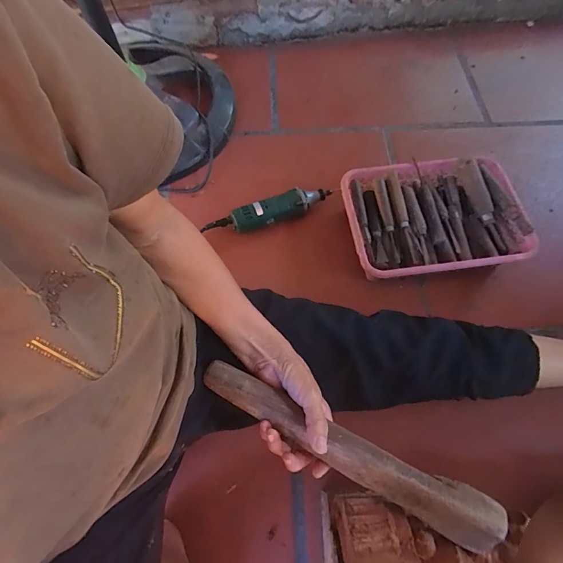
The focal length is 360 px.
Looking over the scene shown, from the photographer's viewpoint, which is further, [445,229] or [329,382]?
[445,229]

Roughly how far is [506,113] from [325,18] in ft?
1.789

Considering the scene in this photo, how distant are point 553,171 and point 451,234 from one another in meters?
0.379

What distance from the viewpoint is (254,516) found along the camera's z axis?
0.529 meters

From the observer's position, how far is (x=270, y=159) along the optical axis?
2.688ft

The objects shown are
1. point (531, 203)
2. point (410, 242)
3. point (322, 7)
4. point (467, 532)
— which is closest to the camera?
point (467, 532)

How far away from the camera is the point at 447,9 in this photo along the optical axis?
0.975 meters

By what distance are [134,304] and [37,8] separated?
180mm

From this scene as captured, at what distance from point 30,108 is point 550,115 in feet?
3.821

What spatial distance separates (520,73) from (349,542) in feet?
3.784

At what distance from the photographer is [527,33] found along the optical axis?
1.010 metres

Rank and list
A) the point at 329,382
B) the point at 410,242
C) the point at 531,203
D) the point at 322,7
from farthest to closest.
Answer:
1. the point at 322,7
2. the point at 531,203
3. the point at 410,242
4. the point at 329,382

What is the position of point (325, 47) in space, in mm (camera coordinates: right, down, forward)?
(124, -665, 1016)

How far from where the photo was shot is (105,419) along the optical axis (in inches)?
10.54

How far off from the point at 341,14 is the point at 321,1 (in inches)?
2.48

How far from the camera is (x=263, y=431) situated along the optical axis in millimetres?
395

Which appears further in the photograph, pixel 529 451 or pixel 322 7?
pixel 322 7

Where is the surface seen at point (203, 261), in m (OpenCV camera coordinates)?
(-0.090, -0.023, 0.410)

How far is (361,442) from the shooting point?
14.88 inches

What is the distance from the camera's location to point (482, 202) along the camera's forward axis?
67.7 centimetres

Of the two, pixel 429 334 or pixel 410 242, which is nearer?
pixel 429 334

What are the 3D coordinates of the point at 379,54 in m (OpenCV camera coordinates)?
(0.265, -0.615, 0.968)

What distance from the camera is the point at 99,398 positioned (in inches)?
10.36
